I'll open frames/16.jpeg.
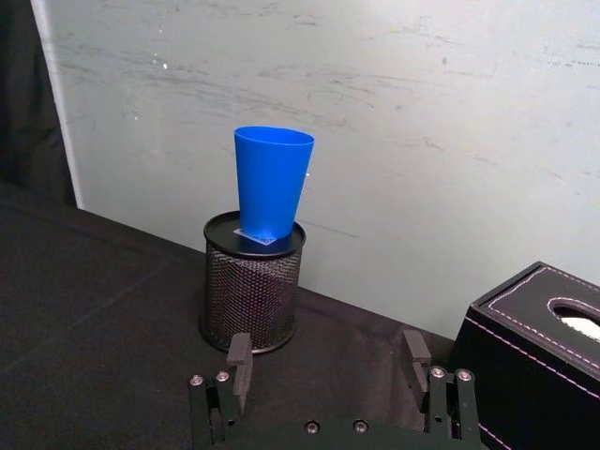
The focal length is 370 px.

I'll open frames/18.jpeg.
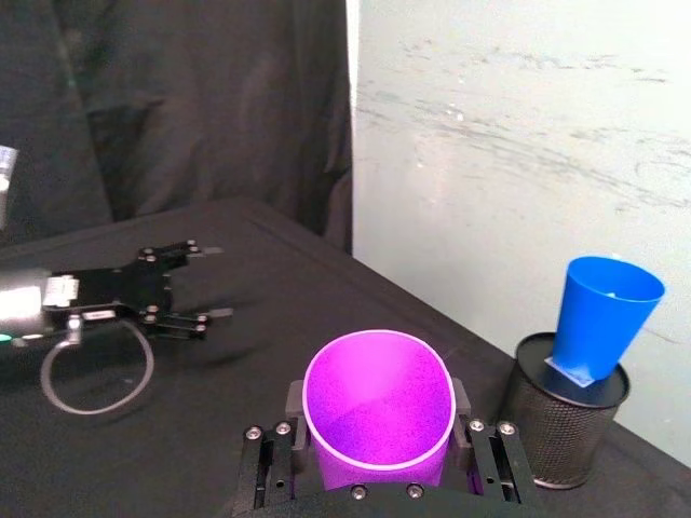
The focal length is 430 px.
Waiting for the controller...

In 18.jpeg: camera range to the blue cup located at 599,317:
295 millimeters
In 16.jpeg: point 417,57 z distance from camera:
513 millimeters
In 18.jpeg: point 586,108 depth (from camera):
587 millimeters
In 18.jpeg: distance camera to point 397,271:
1042 millimeters
